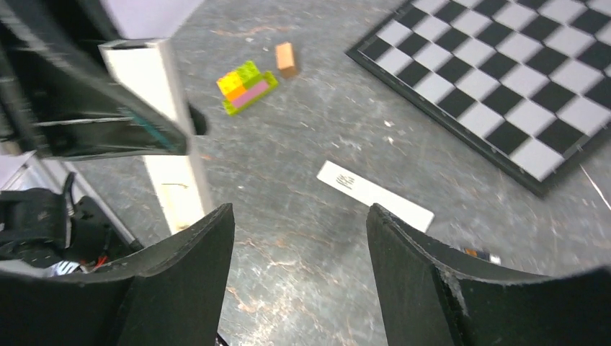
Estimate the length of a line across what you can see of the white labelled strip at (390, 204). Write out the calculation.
Physical size ~ 15.1 cm
Edges: (321, 169), (430, 224)
Size in the image = sqrt((430 - 321)**2 + (224 - 169)**2) = 122 px
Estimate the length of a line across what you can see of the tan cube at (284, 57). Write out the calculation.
Physical size ~ 5.6 cm
Edges: (282, 44), (289, 77)
Size in the image = sqrt((289 - 282)**2 + (77 - 44)**2) = 34 px
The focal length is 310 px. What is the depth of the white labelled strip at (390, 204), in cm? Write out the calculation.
Depth = focal length * physical size / size in the image = 310 * 15.1 / 122 = 38.4 cm
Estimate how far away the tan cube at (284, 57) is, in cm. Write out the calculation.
Depth = focal length * physical size / size in the image = 310 * 5.6 / 34 = 51.1 cm
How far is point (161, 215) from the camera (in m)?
0.480
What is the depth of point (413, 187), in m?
0.381
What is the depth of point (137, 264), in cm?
7.7
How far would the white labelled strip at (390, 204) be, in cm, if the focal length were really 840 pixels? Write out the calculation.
Depth = focal length * physical size / size in the image = 840 * 15.1 / 122 = 104.0 cm
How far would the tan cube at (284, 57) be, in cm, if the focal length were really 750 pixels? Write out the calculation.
Depth = focal length * physical size / size in the image = 750 * 5.6 / 34 = 123.5 cm
